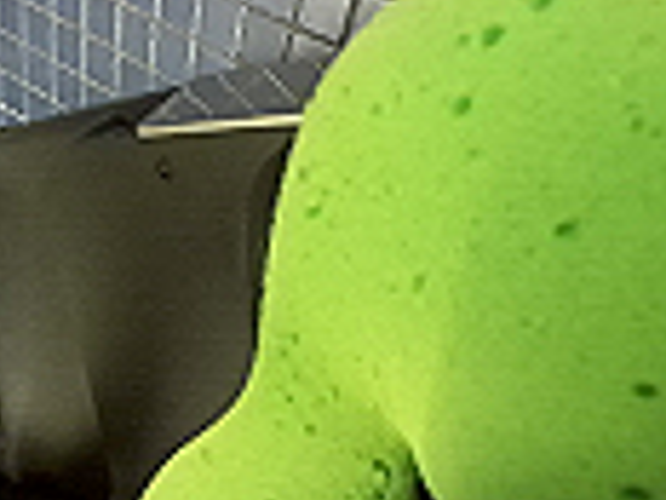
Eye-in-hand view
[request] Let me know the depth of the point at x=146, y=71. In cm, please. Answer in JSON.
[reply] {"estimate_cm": 53.0}
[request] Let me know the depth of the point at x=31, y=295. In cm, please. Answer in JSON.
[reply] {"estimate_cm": 36.0}
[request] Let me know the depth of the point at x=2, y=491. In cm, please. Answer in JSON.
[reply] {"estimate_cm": 40.2}
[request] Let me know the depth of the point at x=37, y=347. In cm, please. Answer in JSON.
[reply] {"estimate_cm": 37.0}
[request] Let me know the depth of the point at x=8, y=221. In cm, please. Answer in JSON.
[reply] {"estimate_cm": 35.9}
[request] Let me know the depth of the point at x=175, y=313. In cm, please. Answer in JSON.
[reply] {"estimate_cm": 22.5}
